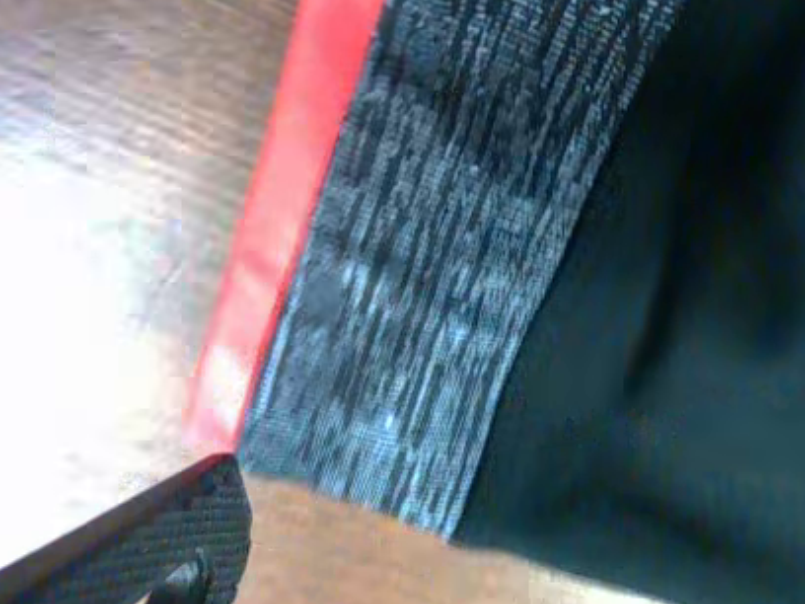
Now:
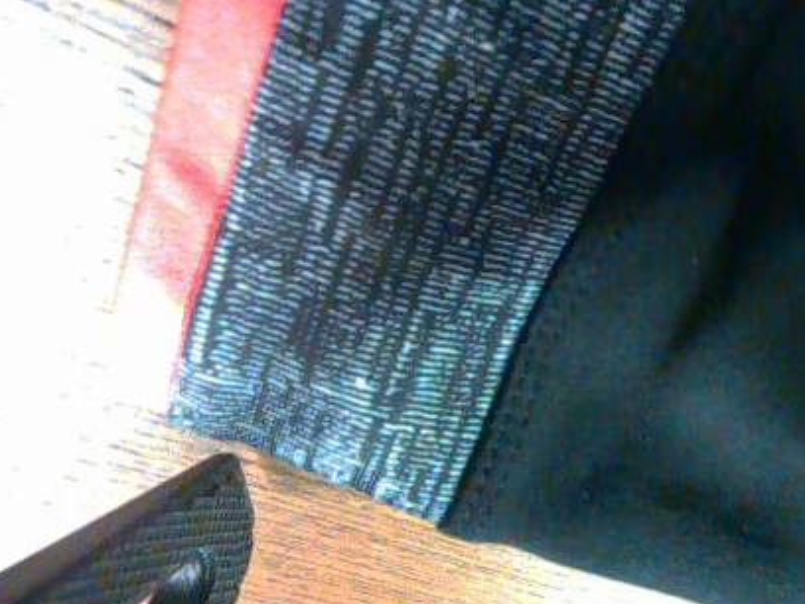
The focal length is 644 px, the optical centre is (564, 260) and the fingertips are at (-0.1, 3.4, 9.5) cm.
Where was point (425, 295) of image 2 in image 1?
[436, 349]
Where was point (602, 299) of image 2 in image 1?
[569, 347]
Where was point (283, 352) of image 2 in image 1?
[328, 402]
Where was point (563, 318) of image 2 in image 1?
[539, 364]
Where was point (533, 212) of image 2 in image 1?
[514, 281]
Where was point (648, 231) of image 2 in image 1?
[600, 294]
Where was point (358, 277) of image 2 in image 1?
[386, 338]
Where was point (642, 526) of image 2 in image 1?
[615, 531]
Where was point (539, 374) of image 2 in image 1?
[523, 408]
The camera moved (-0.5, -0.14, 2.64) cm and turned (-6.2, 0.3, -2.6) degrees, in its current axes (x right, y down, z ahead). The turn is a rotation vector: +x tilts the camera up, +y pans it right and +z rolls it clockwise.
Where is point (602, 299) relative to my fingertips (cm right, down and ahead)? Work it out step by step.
Match in image 1: (569, 347)
Lens distortion: small
With the camera's turn undone = (569, 347) rotated by (6.2, -0.3, 2.6) degrees = (563, 277)
Disparity in x = 563 - 602 = -39 px
Pixels from centre = 563 - 564 = -1 px
Depth = (focal length * move right - pixels from centre * move ahead) / disparity = (644 * (-0.5) - (-1) * 2.64) / (-39) = (-322 - (-2.64)) / (-39) = -319.36 / (-39) = 8.2 cm
Right of the camera = (x - centre x) * depth / focal length = (602 - 564) * 8.2 / 644 = 0.5 cm
Down from the camera = (y - centre y) * depth / focal length = (299 - 260) * 8.2 / 644 = 0.5 cm
Offset = (right, down, depth) - fingertips = (0.5, 0.5, 8.2) - (-0.1, 3.4, 9.5) = (0.6, -2.9, -1.3) cm
Would the fingertips close on that exact spot? no
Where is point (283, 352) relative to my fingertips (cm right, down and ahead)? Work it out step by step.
Match in image 1: (328, 402)
Lens distortion: small
With the camera's turn undone = (328, 402) rotated by (6.2, -0.3, 2.6) degrees = (324, 320)
Disparity in x = 324 - 283 = 41 px
Pixels from centre = 324 - 564 = -240 px
Depth = (focal length * move right - pixels from centre * move ahead) / disparity = (644 * (-0.5) - (-240) * 2.64) / 41 = (-322 - (-633.6)) / 41 = 311.6 / 41 = 7.6 cm
Right of the camera = (x - centre x) * depth / focal length = (283 - 564) * 7.6 / 644 = -3.3 cm
Down from the camera = (y - centre y) * depth / focal length = (352 - 260) * 7.6 / 644 = 1.1 cm
Offset = (right, down, depth) - fingertips = (-3.3, 1.1, 7.6) - (-0.1, 3.4, 9.5) = (-3.2, -2.3, -1.9) cm
Would the fingertips close on that exact spot? no
